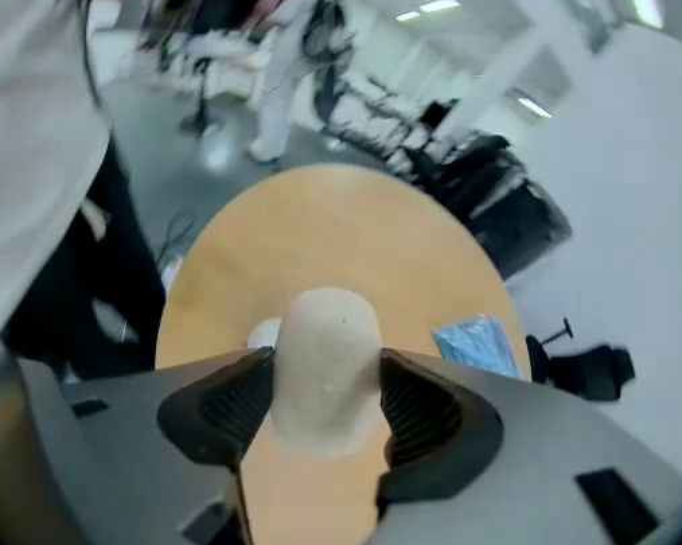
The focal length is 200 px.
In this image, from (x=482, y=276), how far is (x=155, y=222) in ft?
5.52

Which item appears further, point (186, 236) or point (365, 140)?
point (365, 140)

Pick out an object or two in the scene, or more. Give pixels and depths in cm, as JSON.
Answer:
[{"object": "round wooden table", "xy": [347, 228], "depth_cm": 44.7}]

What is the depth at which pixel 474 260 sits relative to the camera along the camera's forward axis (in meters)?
0.64

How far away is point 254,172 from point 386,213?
1.33 meters

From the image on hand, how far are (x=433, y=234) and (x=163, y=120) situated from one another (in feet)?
7.96

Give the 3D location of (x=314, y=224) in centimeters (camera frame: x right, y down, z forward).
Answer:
(-5.6, -10.1, 41.5)

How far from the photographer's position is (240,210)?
353mm

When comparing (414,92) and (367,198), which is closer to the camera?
(367,198)

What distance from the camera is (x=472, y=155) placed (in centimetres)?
119.8

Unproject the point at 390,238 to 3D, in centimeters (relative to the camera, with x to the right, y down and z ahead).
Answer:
(12.4, -8.2, 49.2)

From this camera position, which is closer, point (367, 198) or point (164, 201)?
point (367, 198)

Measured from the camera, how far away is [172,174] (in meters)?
1.09

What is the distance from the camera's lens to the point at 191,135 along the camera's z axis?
50.07 inches

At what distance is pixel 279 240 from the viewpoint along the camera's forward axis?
0.37 metres

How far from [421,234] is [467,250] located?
23.4 centimetres

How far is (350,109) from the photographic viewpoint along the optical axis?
1.87 meters

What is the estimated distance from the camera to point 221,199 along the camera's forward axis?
1.19 meters
